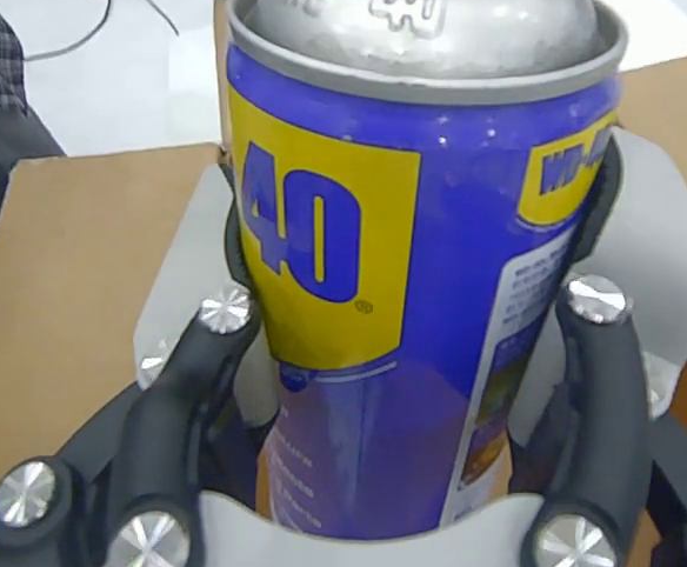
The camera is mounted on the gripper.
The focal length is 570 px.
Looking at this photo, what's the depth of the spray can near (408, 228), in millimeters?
The depth is 78 millimeters.
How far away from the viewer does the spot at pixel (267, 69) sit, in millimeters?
Estimated at 73 millimeters.
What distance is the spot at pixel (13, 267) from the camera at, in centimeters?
Depth: 30 centimeters.
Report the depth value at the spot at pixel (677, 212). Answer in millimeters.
That's 85 millimeters.
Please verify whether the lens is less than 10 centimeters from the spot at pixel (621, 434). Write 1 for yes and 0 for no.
1
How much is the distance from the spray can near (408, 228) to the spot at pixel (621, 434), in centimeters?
roughly 4 centimeters
